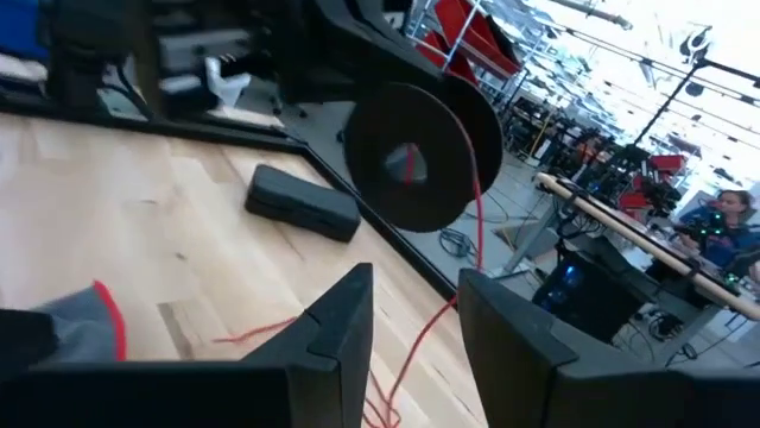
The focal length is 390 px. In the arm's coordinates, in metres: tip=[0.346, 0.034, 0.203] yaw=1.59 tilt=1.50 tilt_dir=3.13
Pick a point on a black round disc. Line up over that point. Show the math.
Black round disc: at (399, 118)
Going straight down, the gripper lands: below the image
Gap right in the image ~ -0.016 m
Gap up in the image ~ 0.067 m
Image right, in the arm's axes = (cos(yaw), sin(yaw)) = (cos(1.59), sin(1.59)) = (-0.019, 1.000)
Image up, in the arm's axes = (-sin(yaw), cos(yaw)) = (-1.000, -0.019)
Move = gap right * image right + gap up * image up = -0.016 * (-0.019, 1.000) + 0.067 * (-1.000, -0.019) = (-0.067, -0.017) m
Target = tip + move = (0.346, 0.034) + (-0.067, -0.017) = (0.279, 0.017) m
Distance to move = sqrt((-0.067)**2 + (-0.017)**2) = 0.069 m
Lined up before the move (within 0.02 m)? 0.069 >= 0.02, so no
